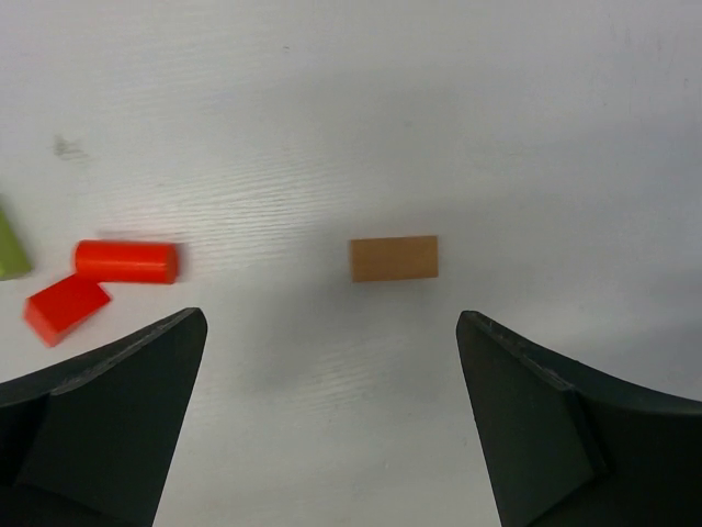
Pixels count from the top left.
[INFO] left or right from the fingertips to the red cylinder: left
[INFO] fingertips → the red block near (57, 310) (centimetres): 18.5
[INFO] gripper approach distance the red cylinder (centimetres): 7.5
